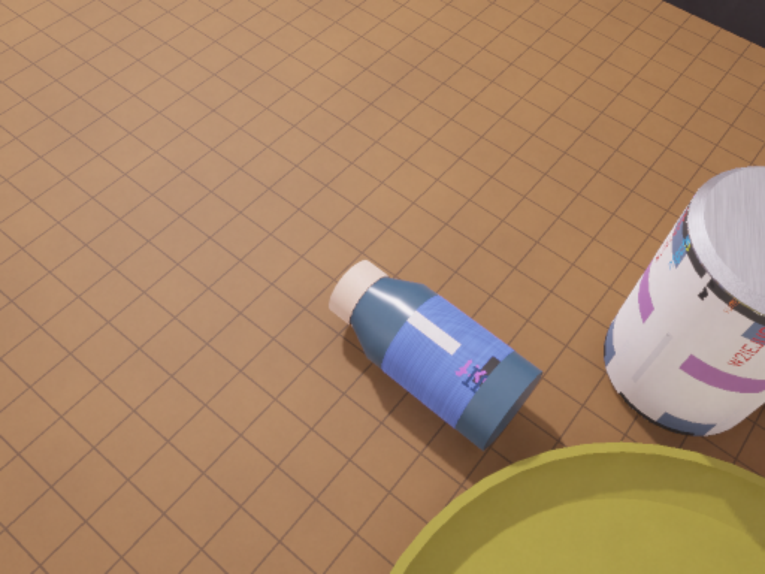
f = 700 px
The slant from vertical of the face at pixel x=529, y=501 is 62°.
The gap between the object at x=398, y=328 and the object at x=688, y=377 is 4.0 centimeters.
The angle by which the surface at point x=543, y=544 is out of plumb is 90°.
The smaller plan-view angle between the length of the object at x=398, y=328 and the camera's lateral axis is 41°.
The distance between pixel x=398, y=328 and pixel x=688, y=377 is 12.2 centimeters.
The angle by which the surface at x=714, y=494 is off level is 36°.
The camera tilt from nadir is 33°.
